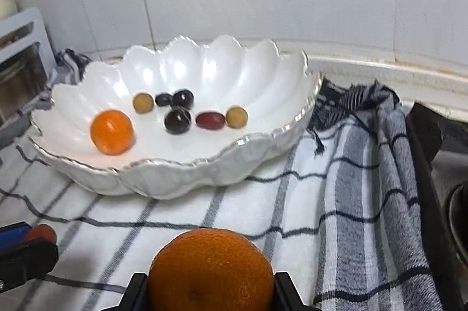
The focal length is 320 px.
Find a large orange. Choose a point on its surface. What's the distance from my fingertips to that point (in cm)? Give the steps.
Where the fingertips would meet: at (213, 282), depth ~ 12.9 cm
Large orange: at (209, 281), depth ~ 10.0 cm
Ahead = object depth - fingertip depth = 10.0 - 12.9 = -2.9 cm
Right of the fingertips ~ -0.1 cm
Down from the fingertips ~ -0.9 cm
Straight-line distance = sqrt(ahead**2 + right**2 + down**2) = sqrt((-2.9)**2 + (-0.1)**2 + (-0.9)**2) = 3.0 cm
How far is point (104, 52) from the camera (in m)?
0.468
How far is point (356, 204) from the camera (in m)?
0.223
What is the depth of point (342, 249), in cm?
18.8
